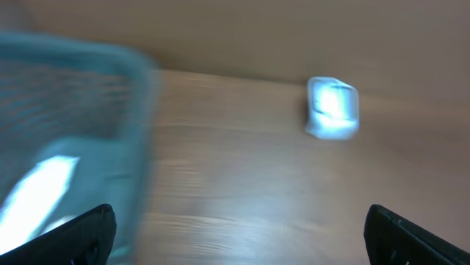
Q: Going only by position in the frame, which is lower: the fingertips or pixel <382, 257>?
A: pixel <382, 257>
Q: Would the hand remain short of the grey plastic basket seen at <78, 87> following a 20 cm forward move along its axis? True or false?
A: true
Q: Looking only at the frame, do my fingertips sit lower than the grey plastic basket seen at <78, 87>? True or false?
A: true
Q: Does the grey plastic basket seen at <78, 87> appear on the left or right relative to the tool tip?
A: left
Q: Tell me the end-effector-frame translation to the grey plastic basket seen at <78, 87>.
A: 24.2 cm to the left, 2.6 cm down and 28.7 cm forward
